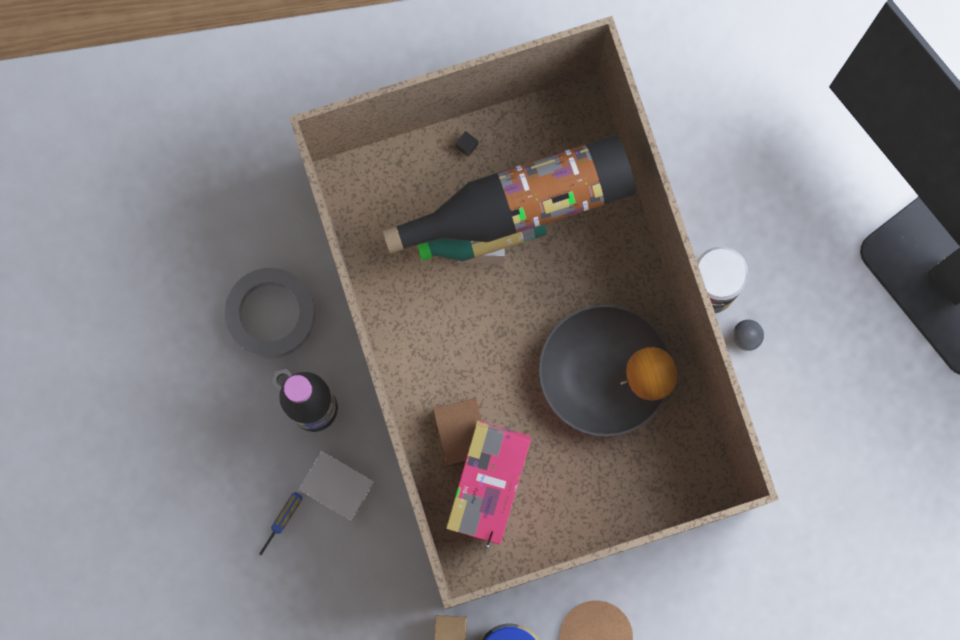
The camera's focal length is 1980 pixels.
[request] Can you tell how far the bowl at (598, 369) is from the camera? (Unit: metres) A rough figure will do.
[reply] Roughly 2.5 meters.
[request] Compute the depth of the box at (488, 482) in camera coordinates. (Unit: metres) A rough figure will do.
[reply] Roughly 2.4 meters from the viewpoint.
[request] What is the depth value of the bottle at (308, 401)? (Unit: metres) A rough figure will do.
[reply] Estimated at 2.3 meters.
[request] Work out how far the block at (467, 143) is from the camera's viewpoint. (Unit: metres) A rough figure will do.
[reply] 2.5 meters, roughly.
[request] Compute the depth of point (469, 580) in camera coordinates. (Unit: metres) A rough figure will do.
[reply] Roughly 2.5 meters.
